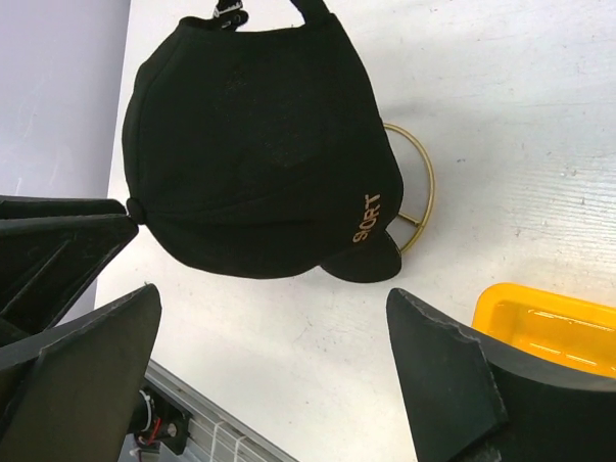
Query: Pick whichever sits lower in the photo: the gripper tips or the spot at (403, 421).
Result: the spot at (403, 421)
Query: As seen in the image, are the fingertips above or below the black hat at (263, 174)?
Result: below
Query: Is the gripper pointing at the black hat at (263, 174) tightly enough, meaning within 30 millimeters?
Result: yes
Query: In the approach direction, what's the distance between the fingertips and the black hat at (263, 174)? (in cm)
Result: 7.9 centimeters
